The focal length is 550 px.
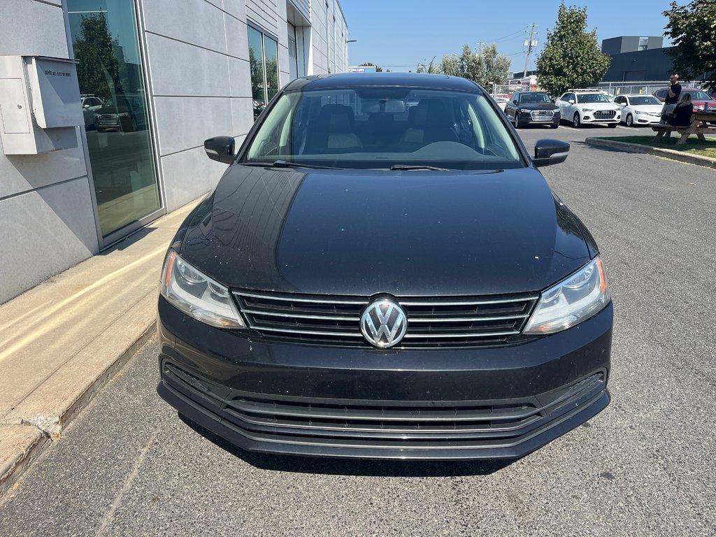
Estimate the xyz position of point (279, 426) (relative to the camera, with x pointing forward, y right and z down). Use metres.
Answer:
(2.04, -0.29, 0.59)

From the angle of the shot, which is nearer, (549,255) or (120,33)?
(549,255)

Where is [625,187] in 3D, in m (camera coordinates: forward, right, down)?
(9.34, 4.56, -1.38)

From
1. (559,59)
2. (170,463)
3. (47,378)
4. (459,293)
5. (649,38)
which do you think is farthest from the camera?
(649,38)

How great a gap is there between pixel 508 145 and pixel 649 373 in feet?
5.30

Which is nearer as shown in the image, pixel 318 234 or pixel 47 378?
pixel 318 234

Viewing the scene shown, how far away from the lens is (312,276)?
2.05 meters

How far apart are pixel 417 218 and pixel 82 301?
2925 mm

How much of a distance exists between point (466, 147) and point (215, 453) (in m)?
2.26

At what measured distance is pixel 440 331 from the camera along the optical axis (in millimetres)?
2004

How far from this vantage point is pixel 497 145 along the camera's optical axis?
137 inches

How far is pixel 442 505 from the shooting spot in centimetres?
222

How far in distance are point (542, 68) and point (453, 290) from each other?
37.0m

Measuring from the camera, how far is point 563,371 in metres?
2.08

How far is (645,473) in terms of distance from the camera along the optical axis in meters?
2.39

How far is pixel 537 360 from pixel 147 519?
162 cm

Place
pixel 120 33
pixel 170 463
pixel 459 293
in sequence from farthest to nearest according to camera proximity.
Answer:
pixel 120 33
pixel 170 463
pixel 459 293

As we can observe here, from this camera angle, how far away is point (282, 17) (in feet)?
55.5

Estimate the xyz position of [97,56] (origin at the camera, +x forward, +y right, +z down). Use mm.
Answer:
(5719, -2718, -2215)

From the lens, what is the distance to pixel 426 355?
1.97 m

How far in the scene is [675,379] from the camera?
317 centimetres

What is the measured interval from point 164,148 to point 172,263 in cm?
539
